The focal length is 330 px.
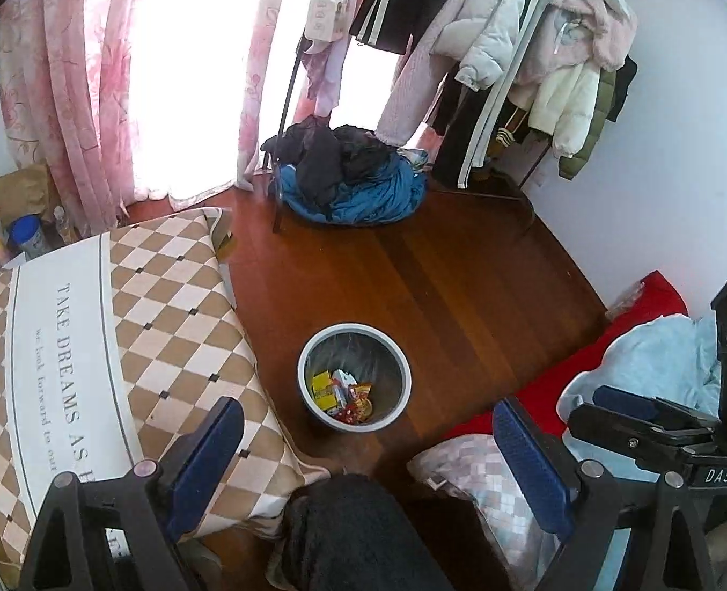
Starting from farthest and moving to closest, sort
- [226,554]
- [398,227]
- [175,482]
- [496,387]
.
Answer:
[398,227], [496,387], [226,554], [175,482]

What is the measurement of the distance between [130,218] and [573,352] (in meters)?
2.046

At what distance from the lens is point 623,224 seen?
1.315 metres

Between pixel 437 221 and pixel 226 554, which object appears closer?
pixel 226 554

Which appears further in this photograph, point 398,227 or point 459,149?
point 398,227

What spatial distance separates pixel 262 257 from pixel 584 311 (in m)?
1.654

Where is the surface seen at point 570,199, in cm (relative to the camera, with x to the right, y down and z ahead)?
(119.1, -56.6, 157.5)

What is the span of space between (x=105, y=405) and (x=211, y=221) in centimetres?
44.6

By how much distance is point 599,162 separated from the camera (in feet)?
4.358

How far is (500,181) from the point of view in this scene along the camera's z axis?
1864 millimetres

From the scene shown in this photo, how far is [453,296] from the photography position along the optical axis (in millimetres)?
1289

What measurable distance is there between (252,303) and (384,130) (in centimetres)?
74.8

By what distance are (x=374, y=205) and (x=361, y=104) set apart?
23.08 inches

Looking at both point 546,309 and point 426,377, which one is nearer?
point 426,377

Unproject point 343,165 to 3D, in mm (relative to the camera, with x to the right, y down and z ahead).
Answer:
(-72, -470, 1120)

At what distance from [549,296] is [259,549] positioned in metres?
1.630

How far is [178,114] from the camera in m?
0.842

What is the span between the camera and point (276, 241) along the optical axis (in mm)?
1199

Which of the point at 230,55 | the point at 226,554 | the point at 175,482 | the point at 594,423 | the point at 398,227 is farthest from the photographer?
the point at 398,227

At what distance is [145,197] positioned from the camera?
1.118 meters

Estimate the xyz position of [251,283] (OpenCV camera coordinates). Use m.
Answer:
(-0.376, -0.043, 1.066)

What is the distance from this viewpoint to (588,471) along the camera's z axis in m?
0.065

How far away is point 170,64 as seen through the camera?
67.9cm
